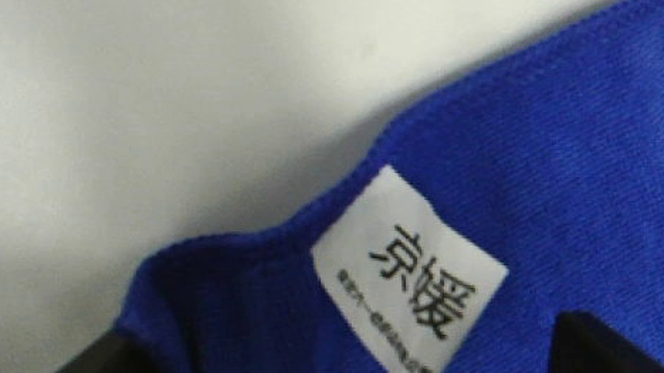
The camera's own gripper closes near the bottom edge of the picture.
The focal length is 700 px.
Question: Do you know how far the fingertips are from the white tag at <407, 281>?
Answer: I estimate 1.9 cm.

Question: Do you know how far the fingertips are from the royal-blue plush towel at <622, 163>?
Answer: I estimate 6.8 cm.

